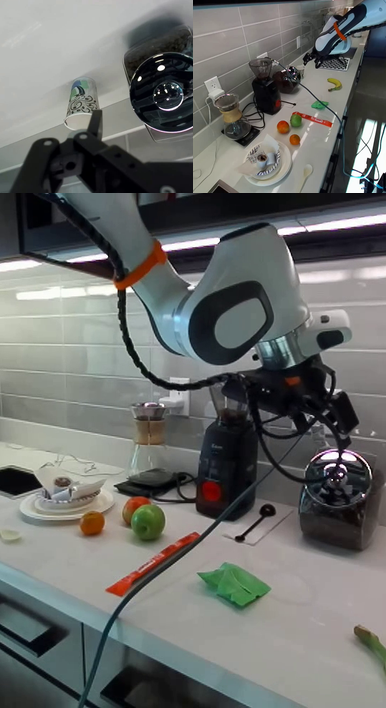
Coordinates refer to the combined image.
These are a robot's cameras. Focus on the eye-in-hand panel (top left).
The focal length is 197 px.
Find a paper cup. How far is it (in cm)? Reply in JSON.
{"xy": [82, 102], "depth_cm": 44.2}
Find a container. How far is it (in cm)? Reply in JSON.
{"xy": [159, 50], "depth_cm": 33.0}
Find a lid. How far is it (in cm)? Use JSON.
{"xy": [171, 118], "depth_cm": 30.4}
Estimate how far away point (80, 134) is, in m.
0.115
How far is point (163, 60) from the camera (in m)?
0.302
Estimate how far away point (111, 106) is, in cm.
60.7
